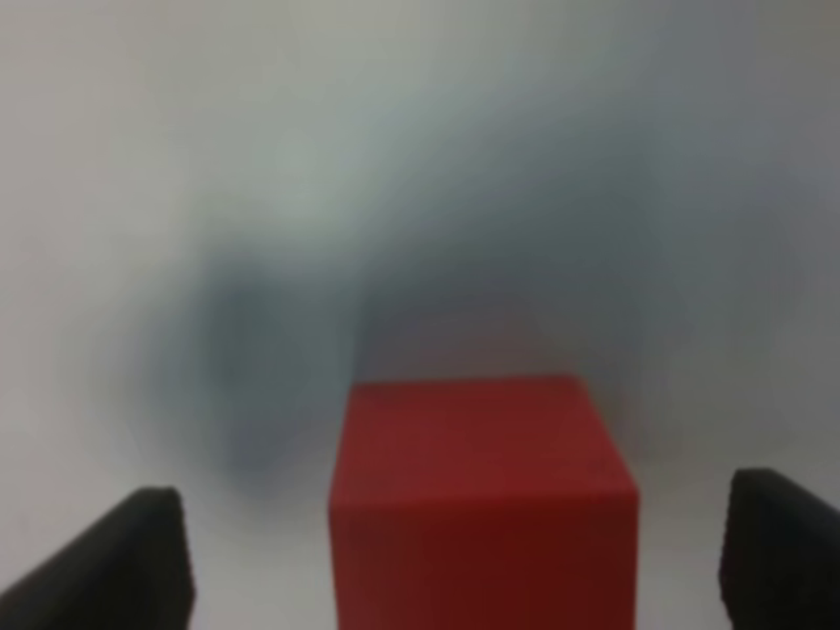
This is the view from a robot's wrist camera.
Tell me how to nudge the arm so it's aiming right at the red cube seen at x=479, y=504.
right 3 mm, up 13 mm
